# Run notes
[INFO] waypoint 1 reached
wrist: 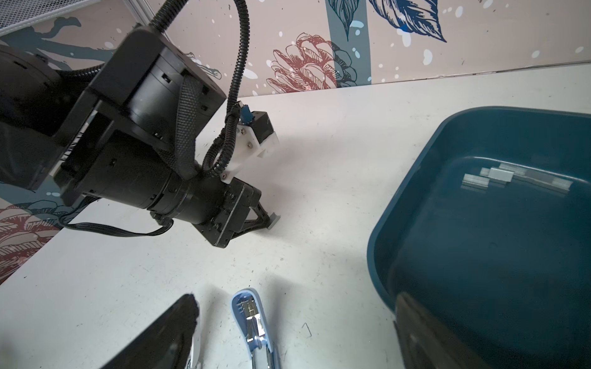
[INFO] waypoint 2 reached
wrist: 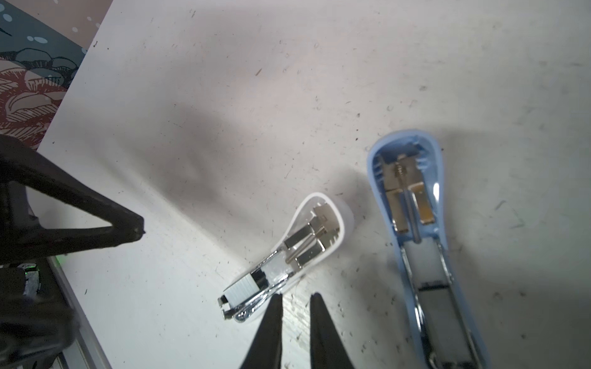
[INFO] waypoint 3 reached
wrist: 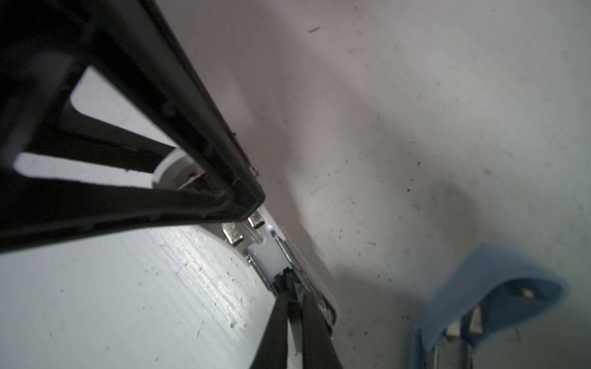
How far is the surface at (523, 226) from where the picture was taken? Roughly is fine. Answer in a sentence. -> The camera is 122 mm from the surface at (523, 226).
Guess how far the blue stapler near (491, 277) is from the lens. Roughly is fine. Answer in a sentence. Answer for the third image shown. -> I'd estimate 72 mm.
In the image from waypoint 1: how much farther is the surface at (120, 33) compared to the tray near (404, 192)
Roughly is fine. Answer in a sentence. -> It's 399 mm deeper.
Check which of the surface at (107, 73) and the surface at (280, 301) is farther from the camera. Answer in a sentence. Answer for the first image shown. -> That would be the surface at (280, 301).
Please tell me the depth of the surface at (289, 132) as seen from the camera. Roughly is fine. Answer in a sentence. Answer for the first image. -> It's roughly 457 mm from the lens.
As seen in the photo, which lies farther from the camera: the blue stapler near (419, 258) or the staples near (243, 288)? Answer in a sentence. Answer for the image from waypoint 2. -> The staples are more distant.
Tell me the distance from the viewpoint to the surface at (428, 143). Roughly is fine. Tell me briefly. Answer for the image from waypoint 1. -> Close to 229 mm.
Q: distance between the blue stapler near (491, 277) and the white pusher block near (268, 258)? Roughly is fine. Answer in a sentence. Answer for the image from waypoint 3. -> The distance is about 86 mm.
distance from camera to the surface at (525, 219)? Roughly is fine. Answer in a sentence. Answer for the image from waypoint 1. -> That's 213 mm.
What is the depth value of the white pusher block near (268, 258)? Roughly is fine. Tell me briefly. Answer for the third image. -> About 105 mm.
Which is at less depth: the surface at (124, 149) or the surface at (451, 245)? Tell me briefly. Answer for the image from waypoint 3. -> Looks like the surface at (124, 149).
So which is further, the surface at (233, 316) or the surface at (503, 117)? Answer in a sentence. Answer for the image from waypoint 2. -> The surface at (233, 316) is the more distant one.
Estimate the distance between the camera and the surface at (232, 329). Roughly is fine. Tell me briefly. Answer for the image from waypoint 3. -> Somewhere near 117 mm.
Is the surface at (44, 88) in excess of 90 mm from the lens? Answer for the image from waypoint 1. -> Yes.
